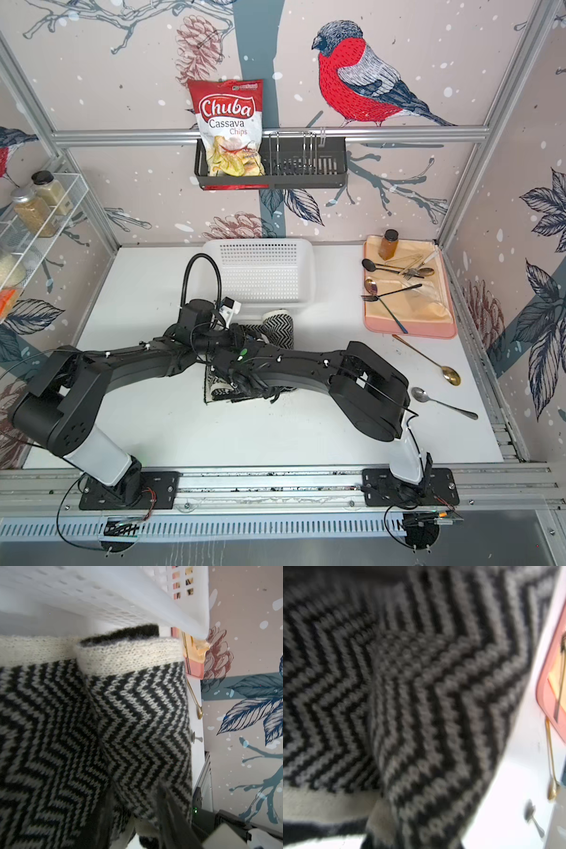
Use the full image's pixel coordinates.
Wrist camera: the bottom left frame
finger-to-scarf seen at <130, 712> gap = 46 mm
